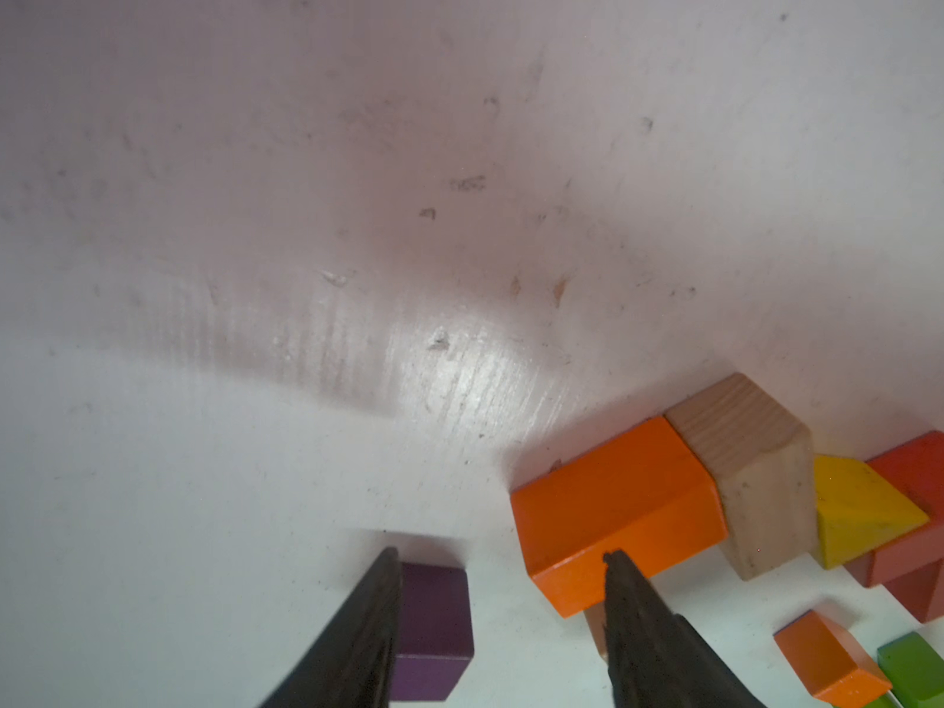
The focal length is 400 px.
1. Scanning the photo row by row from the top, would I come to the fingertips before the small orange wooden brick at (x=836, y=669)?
Yes.
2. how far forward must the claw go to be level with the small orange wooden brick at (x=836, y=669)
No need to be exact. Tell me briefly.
5 centimeters.
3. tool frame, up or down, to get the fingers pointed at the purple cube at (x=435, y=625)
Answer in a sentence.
To aim directly at the purple cube at (x=435, y=625), the end effector must shift, in its own frame, down.
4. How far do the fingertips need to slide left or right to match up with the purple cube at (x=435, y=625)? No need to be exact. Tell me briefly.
About 2 centimeters left.
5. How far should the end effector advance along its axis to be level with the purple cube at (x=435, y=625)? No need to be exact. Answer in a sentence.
That'd be 2 centimeters.
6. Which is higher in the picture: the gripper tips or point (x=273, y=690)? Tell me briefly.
In the picture, the gripper tips appear higher than point (x=273, y=690).
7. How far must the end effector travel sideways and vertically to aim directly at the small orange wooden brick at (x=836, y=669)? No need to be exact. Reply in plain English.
Needs 18 centimeters right and 15 centimeters down to point at the small orange wooden brick at (x=836, y=669).
